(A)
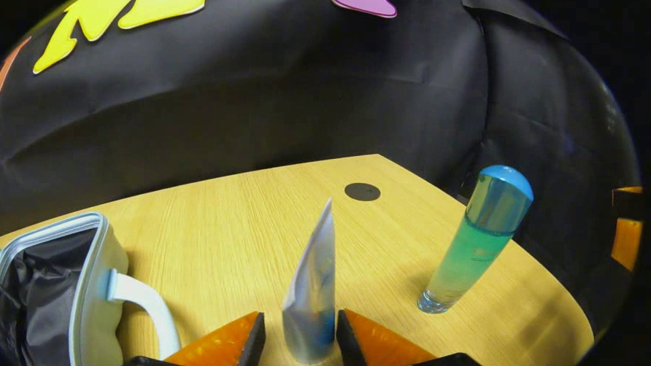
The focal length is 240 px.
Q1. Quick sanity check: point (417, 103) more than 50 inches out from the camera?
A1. no

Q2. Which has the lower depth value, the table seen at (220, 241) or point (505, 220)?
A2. Looks like point (505, 220).

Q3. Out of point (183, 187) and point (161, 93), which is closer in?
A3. It looks like point (161, 93) is nearer.

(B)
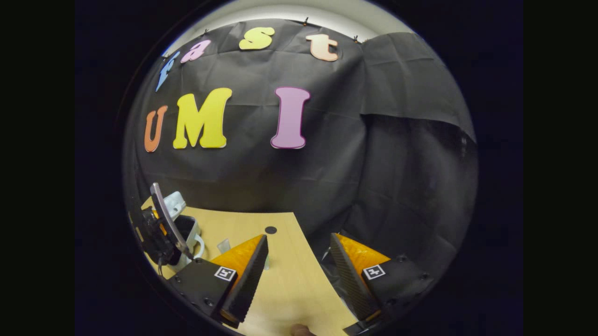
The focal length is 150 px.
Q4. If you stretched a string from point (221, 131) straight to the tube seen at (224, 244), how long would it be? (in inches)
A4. 20.5 inches

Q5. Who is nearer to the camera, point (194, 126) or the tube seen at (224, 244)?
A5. The nearer one is the tube seen at (224, 244).

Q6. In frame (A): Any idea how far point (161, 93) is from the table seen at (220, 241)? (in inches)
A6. Approximately 10.3 inches.

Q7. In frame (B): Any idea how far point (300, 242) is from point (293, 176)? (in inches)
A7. Approximately 13.8 inches.

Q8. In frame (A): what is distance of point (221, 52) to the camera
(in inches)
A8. It's about 10.7 inches away.

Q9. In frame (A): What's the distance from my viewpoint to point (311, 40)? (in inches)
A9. About 12.7 inches from the camera.

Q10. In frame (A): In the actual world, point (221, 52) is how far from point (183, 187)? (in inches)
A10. Close to 9.8 inches.

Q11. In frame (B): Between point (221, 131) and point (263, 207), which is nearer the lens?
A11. Going with point (221, 131).

